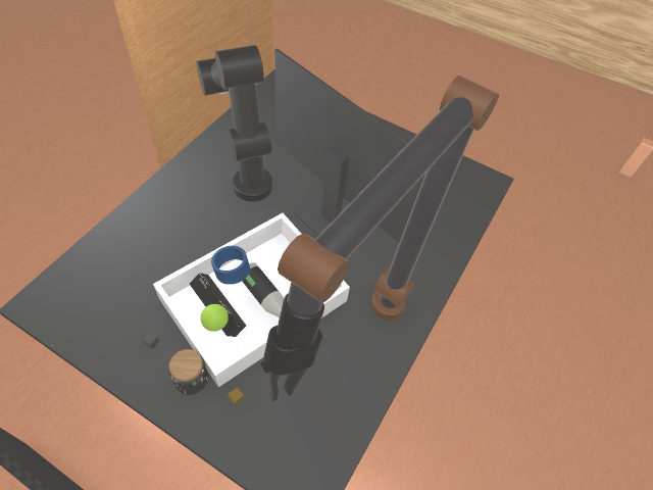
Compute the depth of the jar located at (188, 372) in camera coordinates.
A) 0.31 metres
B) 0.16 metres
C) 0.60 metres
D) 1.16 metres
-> D)
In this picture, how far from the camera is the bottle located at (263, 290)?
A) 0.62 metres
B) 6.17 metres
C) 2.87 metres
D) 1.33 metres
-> D)
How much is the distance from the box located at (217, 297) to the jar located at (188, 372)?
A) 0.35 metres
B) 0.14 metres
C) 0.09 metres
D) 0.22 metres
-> D)
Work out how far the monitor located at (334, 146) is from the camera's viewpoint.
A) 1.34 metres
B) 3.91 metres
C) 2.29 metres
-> A)
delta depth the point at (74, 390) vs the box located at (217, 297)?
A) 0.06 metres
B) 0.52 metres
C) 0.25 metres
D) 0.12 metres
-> B)
